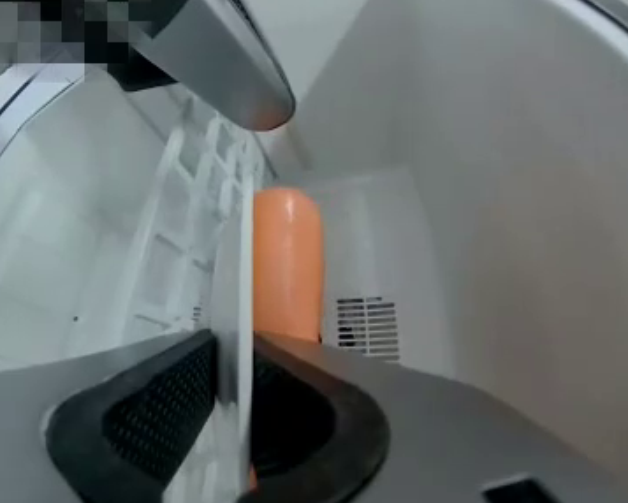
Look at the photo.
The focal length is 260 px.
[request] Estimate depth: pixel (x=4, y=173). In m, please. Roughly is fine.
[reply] 0.15 metres
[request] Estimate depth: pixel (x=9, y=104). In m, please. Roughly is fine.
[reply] 0.17 metres
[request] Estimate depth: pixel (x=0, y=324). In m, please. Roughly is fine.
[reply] 0.17 metres
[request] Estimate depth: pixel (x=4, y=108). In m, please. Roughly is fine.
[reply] 0.16 metres
